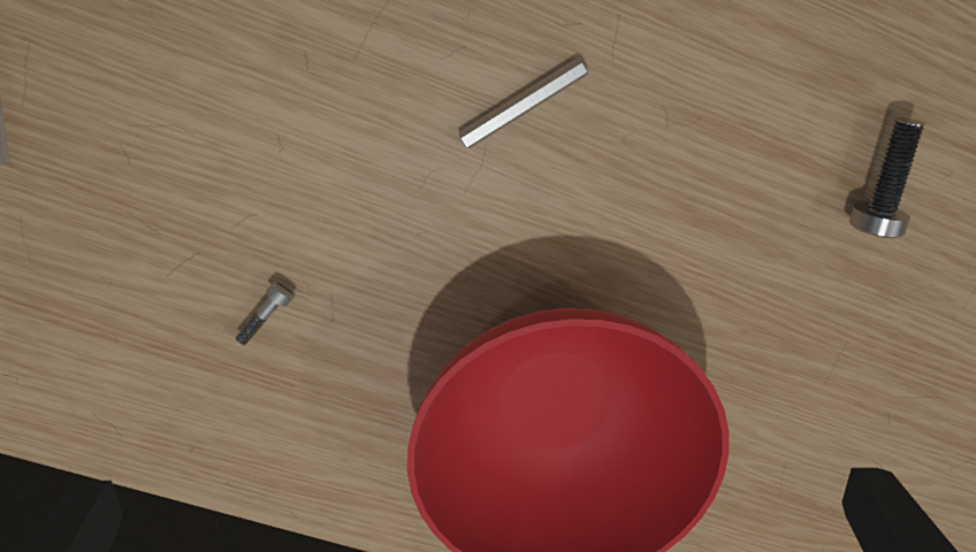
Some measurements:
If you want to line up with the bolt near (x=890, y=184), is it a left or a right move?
With the gripper as reference, the bolt near (x=890, y=184) sits to the right.
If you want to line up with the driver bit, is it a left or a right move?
With the gripper as reference, the driver bit sits to the right.
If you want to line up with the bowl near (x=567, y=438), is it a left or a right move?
With the gripper as reference, the bowl sits to the right.
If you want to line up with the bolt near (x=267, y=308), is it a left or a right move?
With the gripper as reference, the bolt near (x=267, y=308) sits to the left.
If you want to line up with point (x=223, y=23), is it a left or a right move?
With the gripper as reference, point (x=223, y=23) sits to the left.
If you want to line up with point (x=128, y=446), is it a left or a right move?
With the gripper as reference, point (x=128, y=446) sits to the left.
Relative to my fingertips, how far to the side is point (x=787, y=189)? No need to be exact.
To be in line with point (x=787, y=189), the fingertips should slide 135 millimetres to the right.
